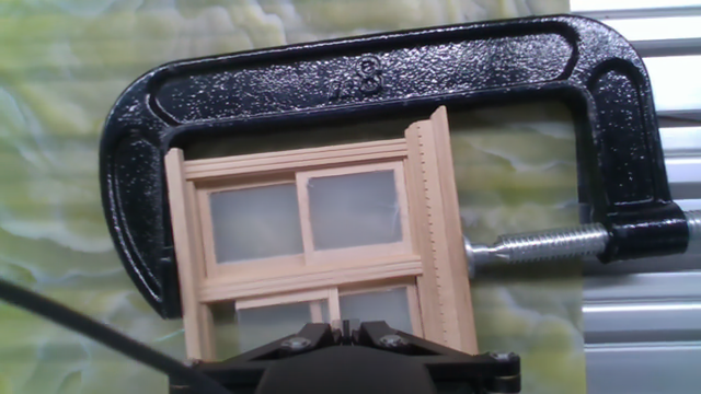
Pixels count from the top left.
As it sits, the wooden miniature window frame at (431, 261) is 3 cm tall.
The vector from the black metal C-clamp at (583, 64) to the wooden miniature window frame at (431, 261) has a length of 13 cm.
